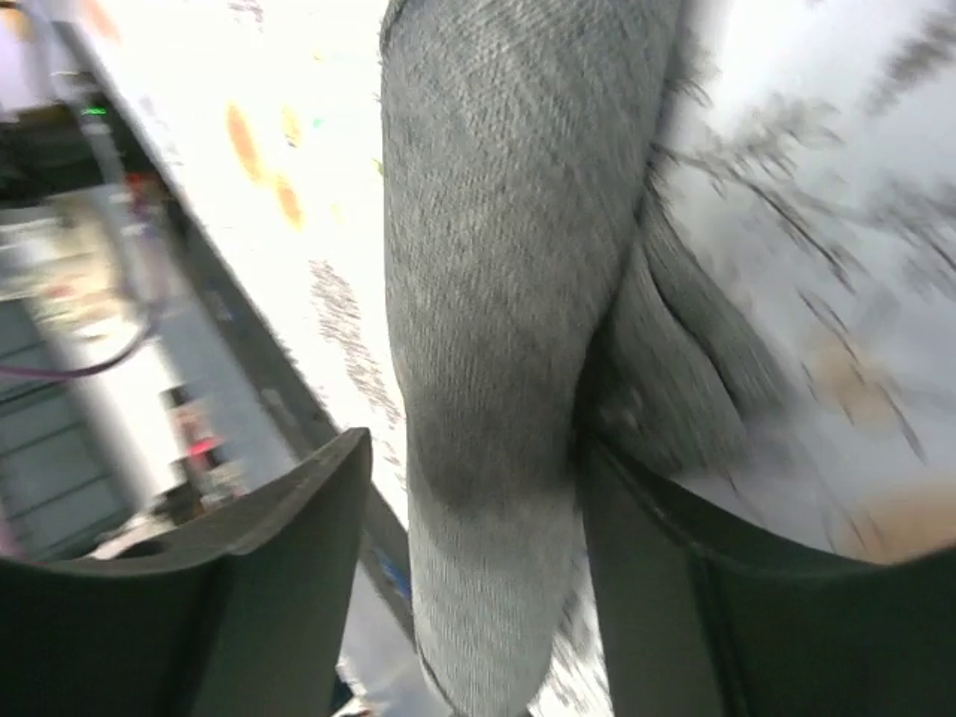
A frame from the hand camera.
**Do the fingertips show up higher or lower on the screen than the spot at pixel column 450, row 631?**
higher

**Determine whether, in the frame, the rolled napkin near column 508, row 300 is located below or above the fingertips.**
above

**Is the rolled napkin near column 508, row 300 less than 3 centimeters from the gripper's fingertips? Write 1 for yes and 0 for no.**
0

